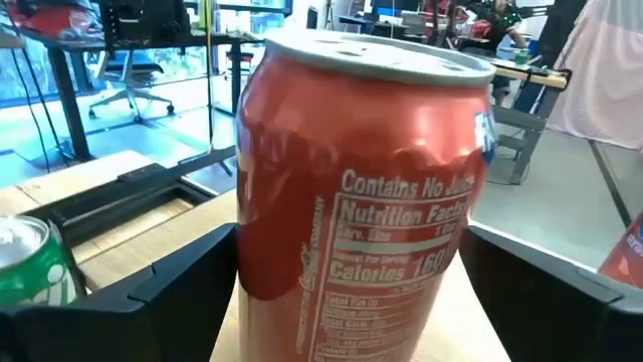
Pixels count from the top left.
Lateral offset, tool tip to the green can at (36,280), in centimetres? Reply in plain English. Compared with the fingertips, the green can at (36,280) sits off to the side by 18.5 cm to the left.
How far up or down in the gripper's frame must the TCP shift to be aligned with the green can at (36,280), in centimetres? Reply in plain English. The gripper's vertical error to the green can at (36,280), expressed in its own frame, is 6.8 cm down.
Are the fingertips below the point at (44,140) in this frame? Yes.
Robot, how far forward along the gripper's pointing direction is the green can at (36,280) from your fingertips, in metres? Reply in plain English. The axial distance from the jaws to the green can at (36,280) is 0.063 m.
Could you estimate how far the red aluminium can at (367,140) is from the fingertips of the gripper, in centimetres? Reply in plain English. Distance from the claw tips to the red aluminium can at (367,140) is estimated at 5.4 cm.
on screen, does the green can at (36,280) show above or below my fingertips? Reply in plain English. The green can at (36,280) appears below the fingertips in the photo.
